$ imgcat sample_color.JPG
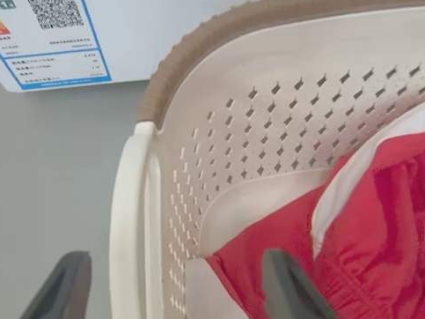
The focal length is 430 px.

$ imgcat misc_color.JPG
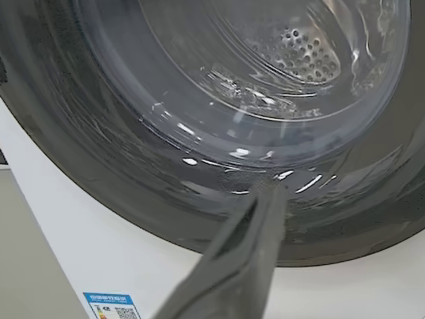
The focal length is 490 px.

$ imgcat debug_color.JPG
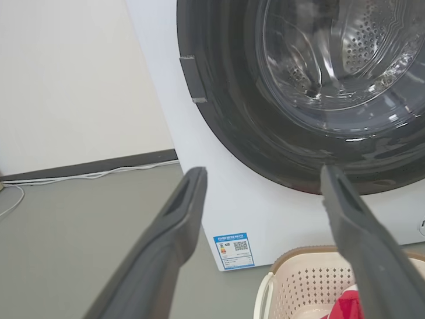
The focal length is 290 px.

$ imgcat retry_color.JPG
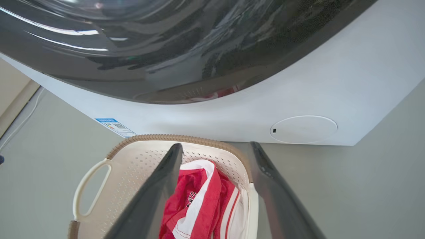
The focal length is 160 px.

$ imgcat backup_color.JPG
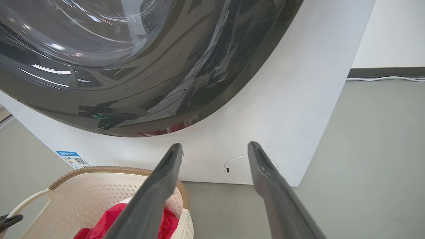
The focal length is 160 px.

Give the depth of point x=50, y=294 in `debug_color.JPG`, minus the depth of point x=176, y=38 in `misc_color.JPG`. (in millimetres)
274 millimeters

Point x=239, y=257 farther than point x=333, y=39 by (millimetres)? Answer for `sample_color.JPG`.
54 millimeters

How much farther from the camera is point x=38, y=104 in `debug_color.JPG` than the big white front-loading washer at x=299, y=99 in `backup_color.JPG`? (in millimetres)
947 millimeters

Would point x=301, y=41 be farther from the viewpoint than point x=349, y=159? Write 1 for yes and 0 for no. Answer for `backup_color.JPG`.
0

